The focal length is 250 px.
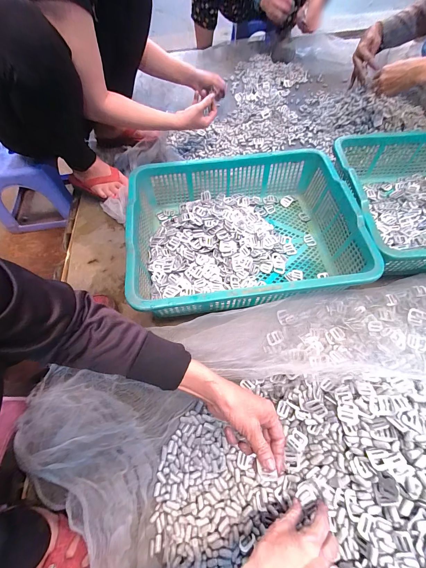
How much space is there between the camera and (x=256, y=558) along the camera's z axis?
0.939 ft

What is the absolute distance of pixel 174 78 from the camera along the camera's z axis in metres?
0.848

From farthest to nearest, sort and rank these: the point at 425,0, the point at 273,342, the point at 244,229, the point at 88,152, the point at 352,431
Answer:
the point at 425,0
the point at 88,152
the point at 244,229
the point at 273,342
the point at 352,431

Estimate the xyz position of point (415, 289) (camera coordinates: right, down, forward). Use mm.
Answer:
(452, 11, 568)

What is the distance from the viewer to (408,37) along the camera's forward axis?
884mm

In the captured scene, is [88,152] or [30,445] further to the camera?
[88,152]

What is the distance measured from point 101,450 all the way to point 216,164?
2.042 ft

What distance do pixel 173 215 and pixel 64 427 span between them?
1.710ft

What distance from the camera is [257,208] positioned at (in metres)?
0.687

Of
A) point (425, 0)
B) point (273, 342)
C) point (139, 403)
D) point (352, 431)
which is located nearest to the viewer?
point (352, 431)

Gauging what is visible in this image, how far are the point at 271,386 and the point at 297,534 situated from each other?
0.202m

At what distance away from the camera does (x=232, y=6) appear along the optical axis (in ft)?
3.857

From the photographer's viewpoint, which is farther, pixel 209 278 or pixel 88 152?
pixel 88 152

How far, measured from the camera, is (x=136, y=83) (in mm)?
867

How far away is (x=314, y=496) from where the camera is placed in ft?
1.191

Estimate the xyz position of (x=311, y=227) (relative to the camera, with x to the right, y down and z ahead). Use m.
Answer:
(0.261, -0.149, 0.672)

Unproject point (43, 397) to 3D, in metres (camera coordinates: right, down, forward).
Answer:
(-0.283, 0.190, 0.426)

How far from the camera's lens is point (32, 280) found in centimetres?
26.5

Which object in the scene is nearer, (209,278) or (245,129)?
(209,278)

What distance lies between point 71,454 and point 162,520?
173 mm

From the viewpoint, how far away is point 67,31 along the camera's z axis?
17.63 inches

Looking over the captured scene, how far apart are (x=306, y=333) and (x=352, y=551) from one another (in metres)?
0.302

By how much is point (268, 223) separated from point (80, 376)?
53.9cm
